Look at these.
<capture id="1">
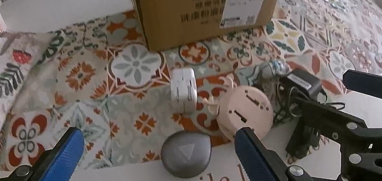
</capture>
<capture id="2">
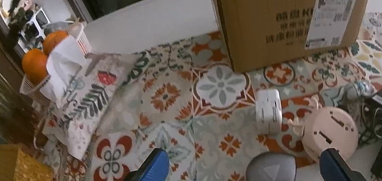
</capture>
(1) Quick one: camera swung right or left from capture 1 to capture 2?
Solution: Left.
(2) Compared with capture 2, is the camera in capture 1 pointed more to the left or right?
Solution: Right.
